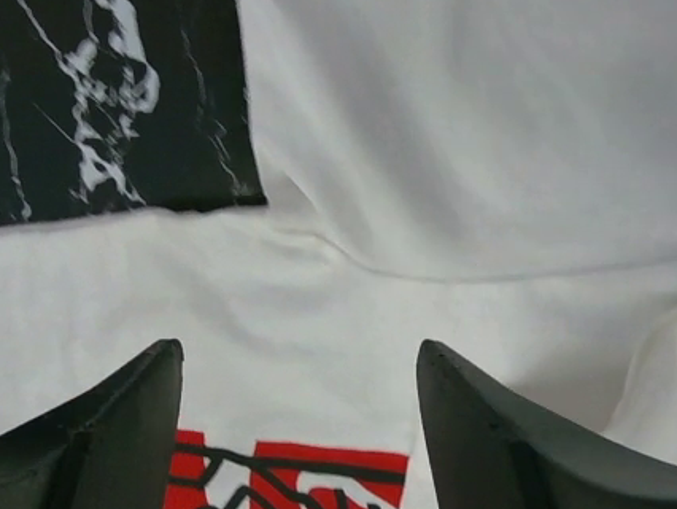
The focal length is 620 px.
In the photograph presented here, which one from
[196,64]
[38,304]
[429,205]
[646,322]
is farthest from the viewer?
[38,304]

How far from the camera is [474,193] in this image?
22.0cm

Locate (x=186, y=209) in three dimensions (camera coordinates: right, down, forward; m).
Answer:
(-0.069, -0.020, 0.280)

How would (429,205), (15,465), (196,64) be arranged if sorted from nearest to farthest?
(15,465) < (429,205) < (196,64)

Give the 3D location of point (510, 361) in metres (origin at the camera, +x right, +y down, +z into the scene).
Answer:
(0.063, 0.040, 0.231)

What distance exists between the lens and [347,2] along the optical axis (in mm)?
219

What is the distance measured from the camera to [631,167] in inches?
7.75

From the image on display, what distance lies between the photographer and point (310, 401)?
27.7 cm

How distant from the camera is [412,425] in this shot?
257 mm

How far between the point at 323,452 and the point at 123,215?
0.147 meters

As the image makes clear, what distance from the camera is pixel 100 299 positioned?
31.9 cm

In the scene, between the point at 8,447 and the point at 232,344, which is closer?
the point at 8,447

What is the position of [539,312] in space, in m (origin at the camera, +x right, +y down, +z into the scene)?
(0.070, 0.020, 0.222)

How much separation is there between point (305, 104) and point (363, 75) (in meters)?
0.024

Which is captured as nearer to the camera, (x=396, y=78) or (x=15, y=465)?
(x=15, y=465)

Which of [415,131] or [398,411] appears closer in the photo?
[415,131]

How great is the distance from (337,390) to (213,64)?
14.6 cm

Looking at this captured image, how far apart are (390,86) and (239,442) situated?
186 millimetres

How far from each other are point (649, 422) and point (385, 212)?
0.117 m

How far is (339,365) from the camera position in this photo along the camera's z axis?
26.4 centimetres

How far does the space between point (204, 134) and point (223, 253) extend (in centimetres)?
5.2

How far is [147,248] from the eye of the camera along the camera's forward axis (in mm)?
295

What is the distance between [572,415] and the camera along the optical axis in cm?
22.8
